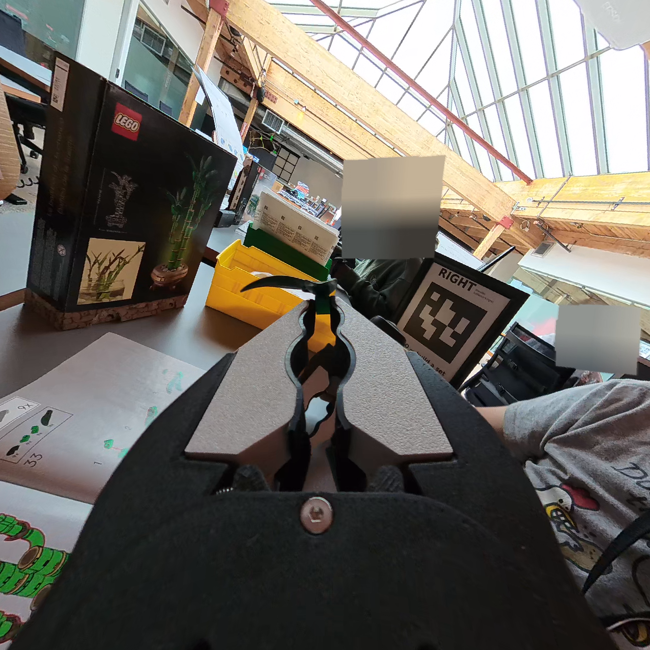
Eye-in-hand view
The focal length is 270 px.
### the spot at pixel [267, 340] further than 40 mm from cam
yes

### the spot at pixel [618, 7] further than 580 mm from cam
yes

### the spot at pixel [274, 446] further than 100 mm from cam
no

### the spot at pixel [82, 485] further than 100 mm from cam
yes

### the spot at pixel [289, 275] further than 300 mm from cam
yes

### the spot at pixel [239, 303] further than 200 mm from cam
yes

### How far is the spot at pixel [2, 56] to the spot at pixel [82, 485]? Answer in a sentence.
The distance of the spot at pixel [2, 56] from the spot at pixel [82, 485] is about 2650 mm.

